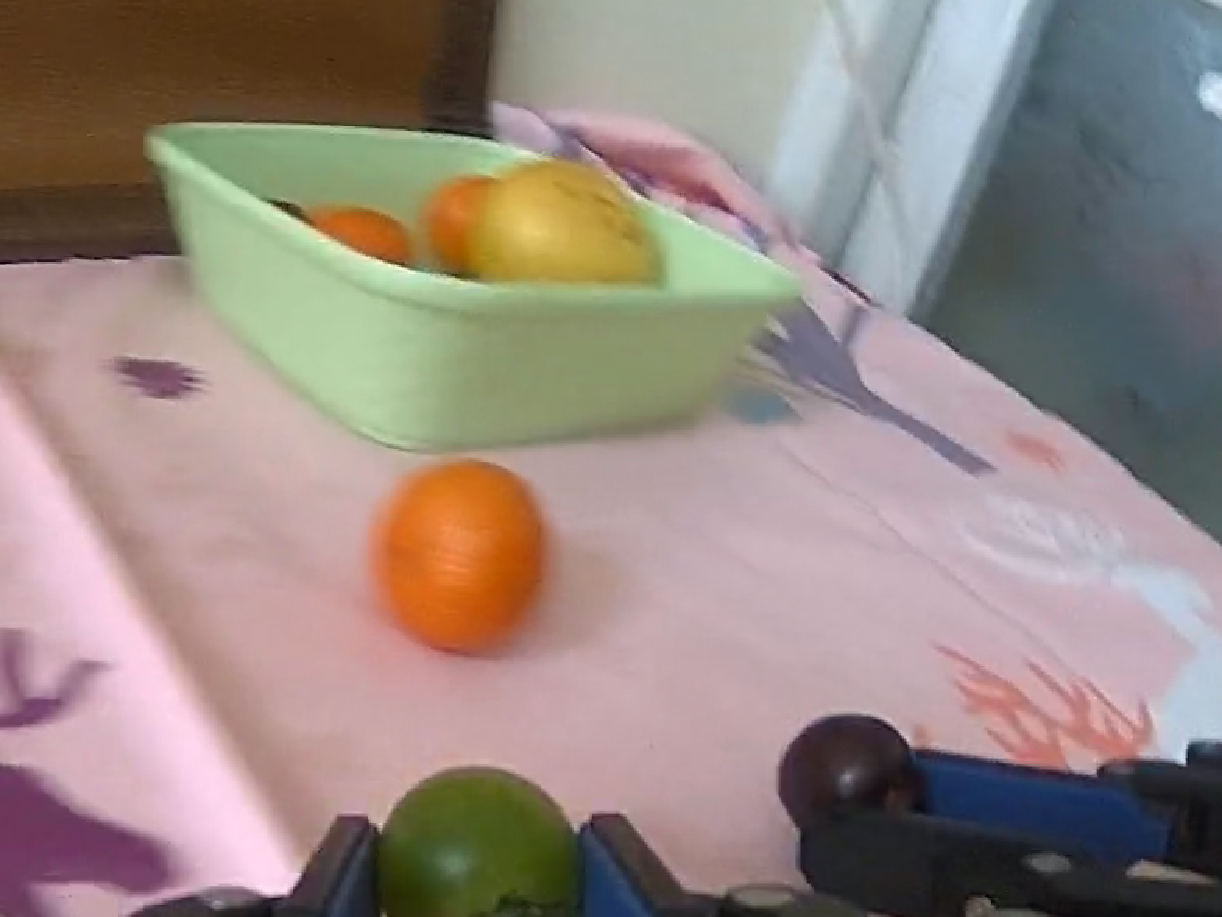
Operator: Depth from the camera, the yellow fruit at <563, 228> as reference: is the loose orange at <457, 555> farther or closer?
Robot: Closer.
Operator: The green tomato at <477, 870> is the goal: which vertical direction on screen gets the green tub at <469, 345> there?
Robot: Down.
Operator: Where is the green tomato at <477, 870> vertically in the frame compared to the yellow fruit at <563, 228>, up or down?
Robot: Down.
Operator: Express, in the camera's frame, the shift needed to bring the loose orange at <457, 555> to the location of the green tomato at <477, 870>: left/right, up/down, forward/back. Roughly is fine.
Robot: 1 centimetre to the right, 4 centimetres down, 8 centimetres back.
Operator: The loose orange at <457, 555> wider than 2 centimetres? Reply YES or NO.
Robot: YES.
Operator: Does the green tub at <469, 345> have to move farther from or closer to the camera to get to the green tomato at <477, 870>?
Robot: Closer.
